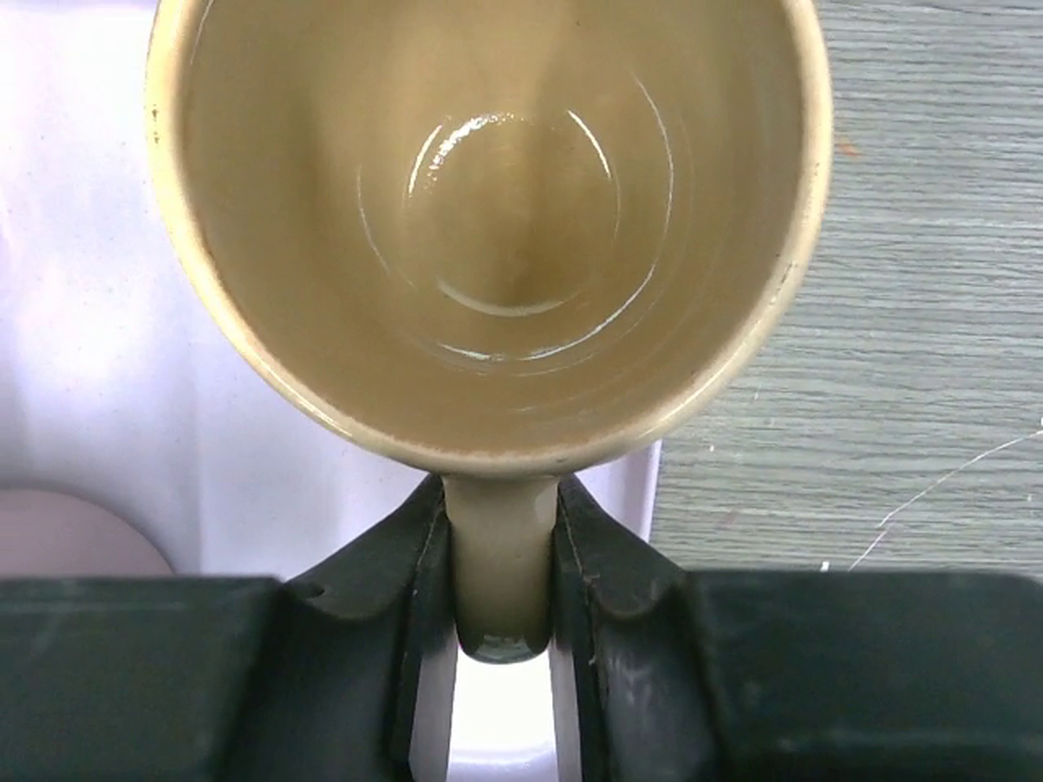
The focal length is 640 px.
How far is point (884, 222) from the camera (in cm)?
17.3
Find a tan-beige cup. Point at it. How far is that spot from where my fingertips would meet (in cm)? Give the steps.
Where the fingertips would meet: at (503, 475), depth ≈ 14.9 cm
Tan-beige cup: at (497, 232), depth ≈ 14.5 cm
Forward = object depth − fingertip depth = 14.5 − 14.9 = -0.4 cm
Right of the fingertips ≈ -0.1 cm
Down from the fingertips ≈ -5.6 cm
Total distance = √(forward² + right² + down²) = √((-0.4)² + (-0.1)² + (-5.6)²) = 5.6 cm
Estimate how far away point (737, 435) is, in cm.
18.3
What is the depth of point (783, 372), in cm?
18.0
